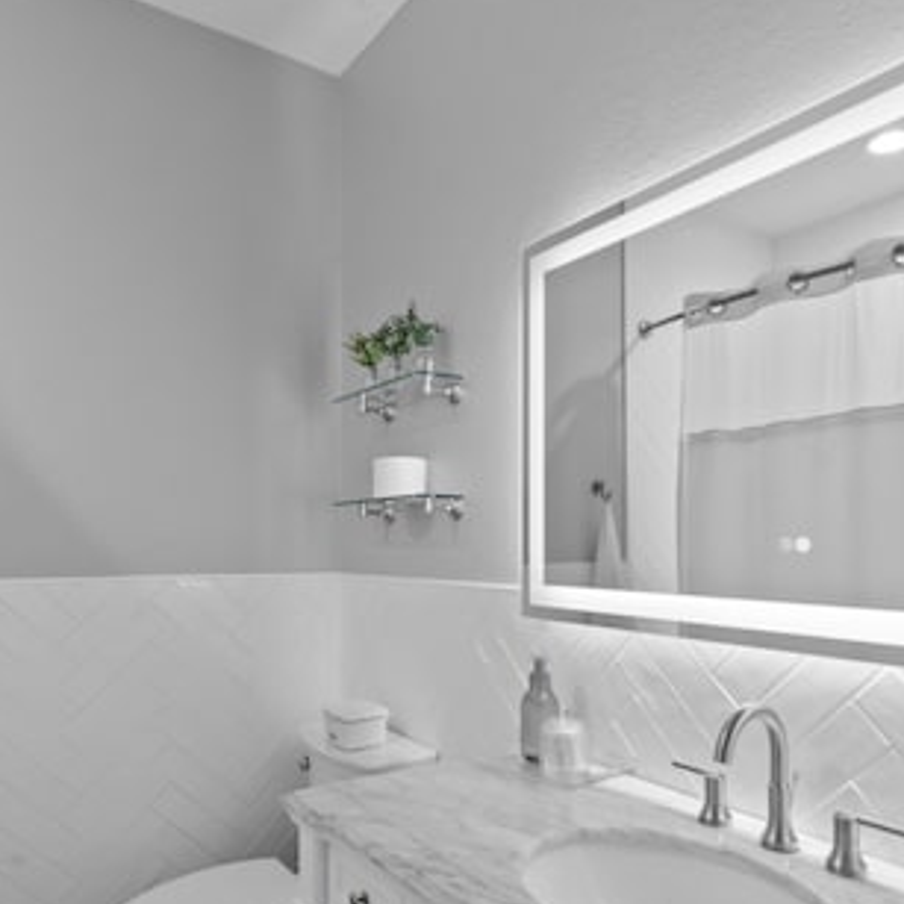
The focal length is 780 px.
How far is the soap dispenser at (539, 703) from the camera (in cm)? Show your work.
Edge pixels: (547, 661), (525, 761)
Physical size ≈ 19.3 cm
Apparent size = √((547 − 525)² + (761 − 661)²) = 102 px
Distance = focal length × physical size ÷ apparent size = 780 × 19.3 ÷ 102 = 147.6 cm
